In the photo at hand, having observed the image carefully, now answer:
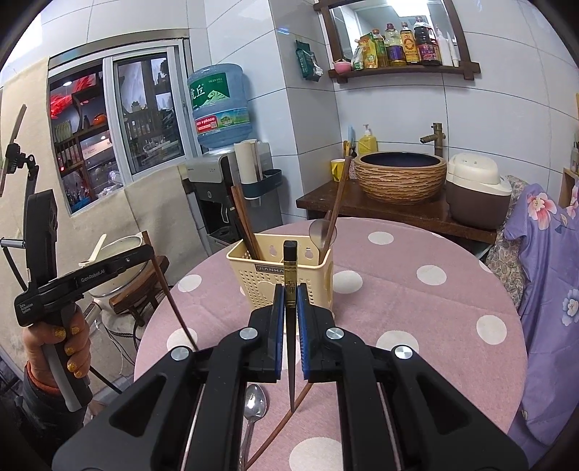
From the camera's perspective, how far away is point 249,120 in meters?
0.980

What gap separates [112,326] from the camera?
52.9 centimetres

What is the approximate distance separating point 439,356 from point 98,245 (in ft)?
3.013

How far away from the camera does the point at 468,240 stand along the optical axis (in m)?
0.546

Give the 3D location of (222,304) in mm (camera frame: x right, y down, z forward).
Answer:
(-143, 150, 439)

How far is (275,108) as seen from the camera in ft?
2.813

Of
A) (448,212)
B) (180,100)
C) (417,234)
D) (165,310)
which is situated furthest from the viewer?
(180,100)

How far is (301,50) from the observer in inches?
29.25

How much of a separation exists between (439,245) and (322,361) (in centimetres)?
55.9

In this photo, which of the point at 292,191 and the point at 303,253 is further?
the point at 292,191

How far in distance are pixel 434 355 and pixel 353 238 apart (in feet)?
1.269

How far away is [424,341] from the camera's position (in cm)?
27.6

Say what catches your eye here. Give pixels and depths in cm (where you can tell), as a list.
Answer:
- rice cooker (478,188): 43.4 cm
- metal spoon (254,405): 22.5 cm
- brown chopstick (273,433)
- gold band (289,290)

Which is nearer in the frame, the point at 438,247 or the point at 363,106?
the point at 438,247

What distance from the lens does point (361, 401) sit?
4.3 centimetres

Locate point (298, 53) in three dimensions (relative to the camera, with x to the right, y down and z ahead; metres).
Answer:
(0.039, -0.800, 0.752)

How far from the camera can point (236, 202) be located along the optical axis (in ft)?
1.120

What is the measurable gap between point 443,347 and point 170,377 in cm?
36.7
